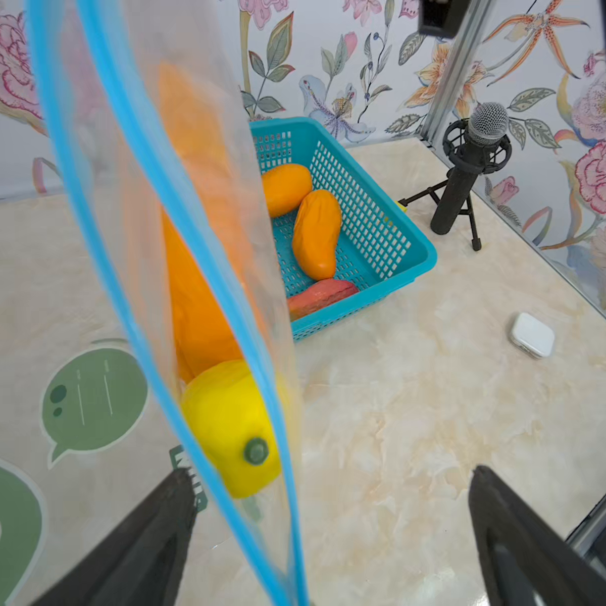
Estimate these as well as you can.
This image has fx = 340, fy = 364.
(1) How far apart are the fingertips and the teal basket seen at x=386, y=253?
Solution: 43.8 centimeters.
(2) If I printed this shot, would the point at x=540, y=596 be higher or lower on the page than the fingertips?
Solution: Lower.
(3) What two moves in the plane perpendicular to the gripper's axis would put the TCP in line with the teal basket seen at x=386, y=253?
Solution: Right 8.1 centimeters / down 9.1 centimeters.
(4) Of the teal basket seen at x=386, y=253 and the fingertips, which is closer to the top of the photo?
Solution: The teal basket seen at x=386, y=253.
